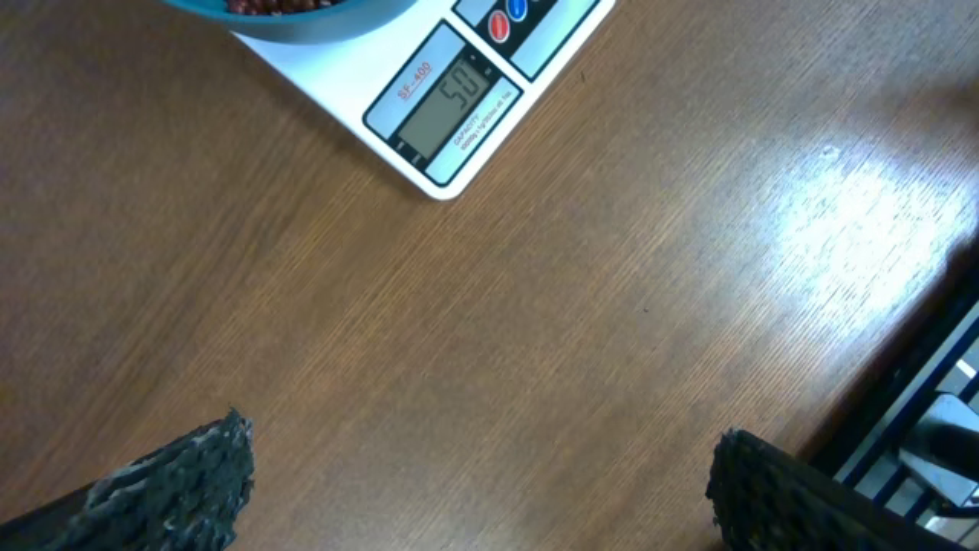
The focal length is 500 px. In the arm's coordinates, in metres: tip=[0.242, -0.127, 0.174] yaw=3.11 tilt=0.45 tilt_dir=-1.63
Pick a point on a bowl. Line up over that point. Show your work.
Bowl: at (294, 25)
Where the gripper would land: (483, 333)
Offset right in the picture ~ -0.073 m
Offset up in the picture ~ 0.127 m
Picture right, in the arm's axes = (cos(yaw), sin(yaw)) = (cos(3.11), sin(3.11)) = (-1.000, 0.032)
Picture up, in the arm's axes = (-sin(yaw), cos(yaw)) = (-0.032, -1.000)
Move = offset right * picture right + offset up * picture up = -0.073 * (-1.000, 0.032) + 0.127 * (-0.032, -1.000) = (0.069, -0.129) m
New position = tip + move = (0.242, -0.127) + (0.069, -0.129) = (0.311, -0.256) m
Length of the move = sqrt(0.069**2 + (-0.129)**2) = 0.146 m
Already lined up (within 0.02 m)? 0.146 >= 0.02, so no
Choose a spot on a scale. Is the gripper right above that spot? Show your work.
Scale: at (433, 83)
Where the gripper would land: (483, 333)
Offset right in the picture ~ -0.027 m
Offset up in the picture ~ 0.131 m
Picture right, in the arm's axes = (cos(yaw), sin(yaw)) = (cos(3.11), sin(3.11)) = (-1.000, 0.032)
Picture up, in the arm's axes = (-sin(yaw), cos(yaw)) = (-0.032, -1.000)
Move = offset right * picture right + offset up * picture up = -0.027 * (-1.000, 0.032) + 0.131 * (-0.032, -1.000) = (0.023, -0.132) m
New position = tip + move = (0.242, -0.127) + (0.023, -0.132) = (0.265, -0.259) m
Length of the move = sqrt(0.023**2 + (-0.132)**2) = 0.134 m
Lined up (within 0.02 m)? 0.134 >= 0.02, so no
